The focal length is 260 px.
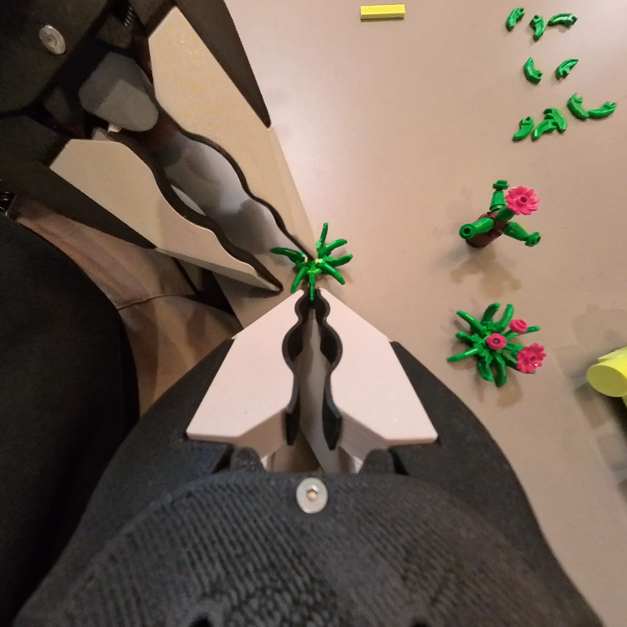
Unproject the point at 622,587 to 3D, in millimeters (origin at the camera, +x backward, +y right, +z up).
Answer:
(-126, 148, -131)

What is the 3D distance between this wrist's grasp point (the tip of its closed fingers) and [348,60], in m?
0.172

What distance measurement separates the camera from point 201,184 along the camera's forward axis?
0.172 metres

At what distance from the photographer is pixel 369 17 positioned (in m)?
0.193

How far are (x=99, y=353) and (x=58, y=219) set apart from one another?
0.487 feet

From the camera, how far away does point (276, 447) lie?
0.239 feet

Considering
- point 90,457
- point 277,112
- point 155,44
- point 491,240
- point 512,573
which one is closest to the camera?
point 512,573

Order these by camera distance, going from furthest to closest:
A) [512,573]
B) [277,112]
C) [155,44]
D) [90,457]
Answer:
[277,112] → [90,457] → [155,44] → [512,573]

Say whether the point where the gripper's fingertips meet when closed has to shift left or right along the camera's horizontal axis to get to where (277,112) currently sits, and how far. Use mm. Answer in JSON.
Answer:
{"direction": "left", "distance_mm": 25}

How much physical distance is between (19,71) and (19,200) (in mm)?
192

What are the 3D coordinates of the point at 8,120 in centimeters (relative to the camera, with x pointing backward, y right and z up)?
(-8.3, -9.6, 6.1)

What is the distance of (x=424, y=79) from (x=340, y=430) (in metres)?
0.236

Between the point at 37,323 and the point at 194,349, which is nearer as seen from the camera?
the point at 37,323

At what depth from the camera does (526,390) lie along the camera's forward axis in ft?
0.474

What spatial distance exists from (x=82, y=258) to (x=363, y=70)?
0.245m

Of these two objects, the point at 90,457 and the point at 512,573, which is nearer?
the point at 512,573

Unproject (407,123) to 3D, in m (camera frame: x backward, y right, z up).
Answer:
(-0.178, 0.063, 0.128)

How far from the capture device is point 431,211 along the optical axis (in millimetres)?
166

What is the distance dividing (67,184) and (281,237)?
0.320 ft

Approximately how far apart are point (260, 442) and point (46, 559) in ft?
0.338

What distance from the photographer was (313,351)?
0.494 feet

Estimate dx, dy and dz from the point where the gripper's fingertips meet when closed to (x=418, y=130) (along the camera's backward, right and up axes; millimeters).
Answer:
(-24, 70, 108)

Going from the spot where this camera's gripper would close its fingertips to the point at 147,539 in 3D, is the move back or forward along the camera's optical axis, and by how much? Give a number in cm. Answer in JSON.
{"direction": "back", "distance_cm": 10.8}

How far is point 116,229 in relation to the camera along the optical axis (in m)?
0.107

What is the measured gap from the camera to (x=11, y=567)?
8.4 cm

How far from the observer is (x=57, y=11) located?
0.073m

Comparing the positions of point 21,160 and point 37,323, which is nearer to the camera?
point 21,160
